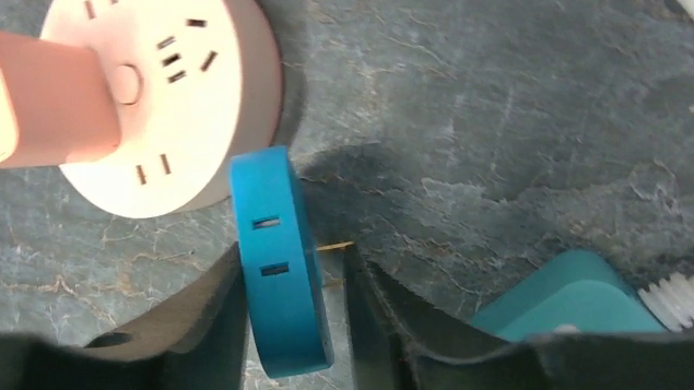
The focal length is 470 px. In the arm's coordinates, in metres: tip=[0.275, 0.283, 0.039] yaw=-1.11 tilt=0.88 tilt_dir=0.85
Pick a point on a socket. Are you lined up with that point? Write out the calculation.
Socket: pixel (171, 23)
Where the gripper would land if it went straight down: (332, 234)
Gap right in the picture ≈ -0.048 m
Gap up in the picture ≈ 0.075 m
Picture right, in the arm's axes = (cos(yaw), sin(yaw)) = (cos(-1.11), sin(-1.11)) = (0.445, -0.896)
Picture up, in the arm's axes = (-sin(yaw), cos(yaw)) = (0.896, 0.445)
Move = gap right × picture right + gap up × picture up = -0.048 × (0.445, -0.896) + 0.075 × (0.896, 0.445) = (0.046, 0.076) m
Target = tip + move = (0.275, 0.283) + (0.046, 0.076) = (0.321, 0.359) m
Distance to move = √(0.046² + 0.076²) = 0.089 m
Lined up (within 0.02 m)? 0.089 ≥ 0.02, so no
